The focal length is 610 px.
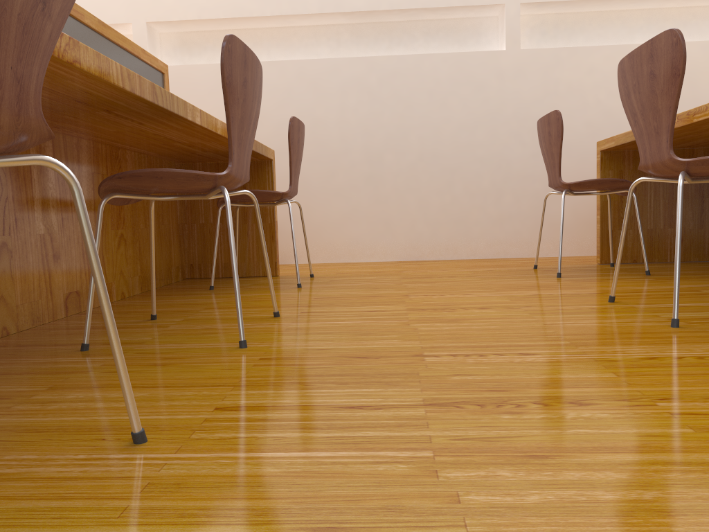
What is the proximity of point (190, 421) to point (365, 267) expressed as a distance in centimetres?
247

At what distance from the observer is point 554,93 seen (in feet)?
11.7

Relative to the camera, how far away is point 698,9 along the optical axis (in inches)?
145

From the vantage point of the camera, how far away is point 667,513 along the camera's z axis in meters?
0.56

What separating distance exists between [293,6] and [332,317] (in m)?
2.53

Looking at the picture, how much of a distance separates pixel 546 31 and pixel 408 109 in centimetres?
100

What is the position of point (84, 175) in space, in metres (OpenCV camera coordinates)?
(-0.89, -0.30, 2.02)

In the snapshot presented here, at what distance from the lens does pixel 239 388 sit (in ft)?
3.37

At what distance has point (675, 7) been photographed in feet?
12.1

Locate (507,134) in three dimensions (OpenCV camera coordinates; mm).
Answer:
(893, -768, 3593)

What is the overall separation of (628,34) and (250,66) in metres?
3.09

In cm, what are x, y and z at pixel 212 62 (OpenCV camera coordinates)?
(-90, -128, 387)

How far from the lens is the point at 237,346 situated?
137cm

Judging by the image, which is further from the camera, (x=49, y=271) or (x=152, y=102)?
(x=49, y=271)

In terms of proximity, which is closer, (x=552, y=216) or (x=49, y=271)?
(x=49, y=271)

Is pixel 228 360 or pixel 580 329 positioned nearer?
pixel 228 360

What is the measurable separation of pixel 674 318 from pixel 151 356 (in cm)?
118

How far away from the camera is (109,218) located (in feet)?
7.16

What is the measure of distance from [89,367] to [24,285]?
2.00 ft

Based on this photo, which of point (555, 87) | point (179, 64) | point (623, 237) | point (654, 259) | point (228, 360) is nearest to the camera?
point (228, 360)

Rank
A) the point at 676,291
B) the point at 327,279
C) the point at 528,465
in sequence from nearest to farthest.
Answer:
1. the point at 528,465
2. the point at 676,291
3. the point at 327,279

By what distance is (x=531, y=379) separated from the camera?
1.02 m

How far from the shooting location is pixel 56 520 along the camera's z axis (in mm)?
588
